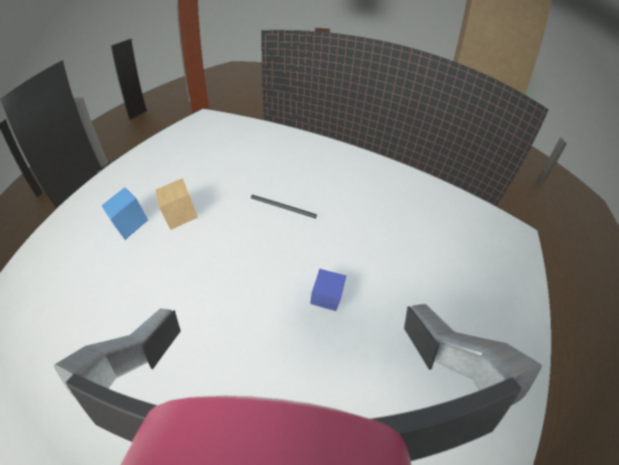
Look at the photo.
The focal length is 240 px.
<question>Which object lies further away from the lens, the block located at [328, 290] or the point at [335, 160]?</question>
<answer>point at [335, 160]</answer>
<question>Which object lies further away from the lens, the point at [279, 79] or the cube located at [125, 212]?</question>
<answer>point at [279, 79]</answer>
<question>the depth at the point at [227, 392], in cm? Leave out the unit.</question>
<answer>15.0</answer>
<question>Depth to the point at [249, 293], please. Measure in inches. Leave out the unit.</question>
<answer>8.2</answer>
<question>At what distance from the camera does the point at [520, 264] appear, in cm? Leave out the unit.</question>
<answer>24.1</answer>
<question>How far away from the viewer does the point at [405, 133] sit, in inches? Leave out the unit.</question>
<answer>21.7</answer>
